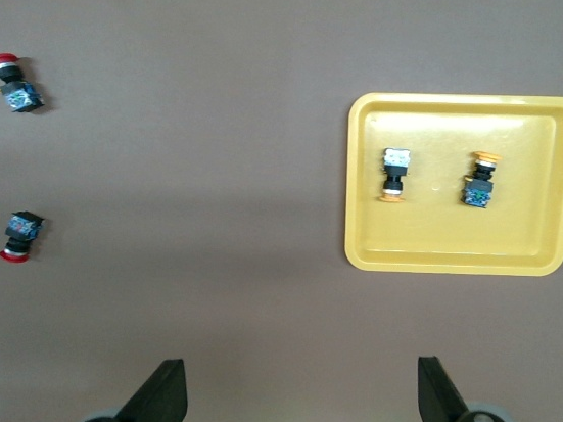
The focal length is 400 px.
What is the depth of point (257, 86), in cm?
59.2
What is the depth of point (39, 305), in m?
0.68
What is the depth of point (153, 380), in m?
0.13
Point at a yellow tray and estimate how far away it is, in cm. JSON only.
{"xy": [429, 232], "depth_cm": 62.3}
